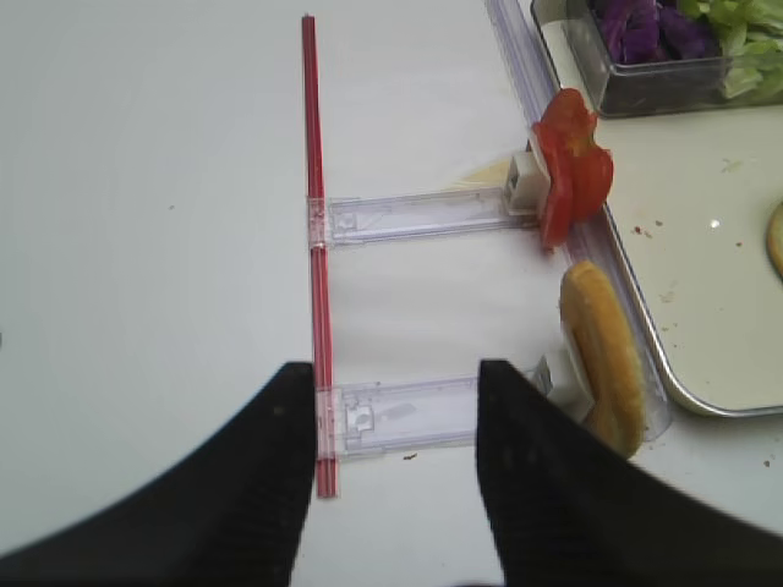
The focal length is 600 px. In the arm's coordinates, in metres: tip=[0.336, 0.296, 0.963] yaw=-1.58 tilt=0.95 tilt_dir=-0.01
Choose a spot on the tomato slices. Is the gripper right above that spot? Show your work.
Tomato slices: pixel (571, 165)
Going straight down, the gripper lands at: (395, 553)
Gap right in the picture ~ 0.110 m
Gap up in the picture ~ 0.205 m
Picture right, in the arm's axes = (cos(yaw), sin(yaw)) = (cos(-1.58), sin(-1.58)) = (-0.009, -1.000)
Picture up, in the arm's axes = (-sin(yaw), cos(yaw)) = (1.000, -0.009)
Move = gap right * picture right + gap up * picture up = 0.110 * (-0.009, -1.000) + 0.205 * (1.000, -0.009) = (0.204, -0.112) m
Target = tip + move = (0.336, 0.296) + (0.204, -0.112) = (0.540, 0.184) m
Length of the move = sqrt(0.204**2 + (-0.112)**2) = 0.233 m
Lined up (within 0.02 m)? 0.233 >= 0.02, so no
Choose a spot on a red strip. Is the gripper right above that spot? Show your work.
Red strip: pixel (316, 245)
Going straight down, the gripper lands at: (395, 553)
Gap right in the picture ~ -0.050 m
Gap up in the picture ~ 0.185 m
Picture right, in the arm's axes = (cos(yaw), sin(yaw)) = (cos(-1.58), sin(-1.58)) = (-0.009, -1.000)
Picture up, in the arm's axes = (-sin(yaw), cos(yaw)) = (1.000, -0.009)
Move = gap right * picture right + gap up * picture up = -0.050 * (-0.009, -1.000) + 0.185 * (1.000, -0.009) = (0.185, 0.048) m
Target = tip + move = (0.336, 0.296) + (0.185, 0.048) = (0.521, 0.344) m
Length of the move = sqrt(0.185**2 + 0.048**2) = 0.191 m
Lined up (within 0.02 m)? 0.191 >= 0.02, so no
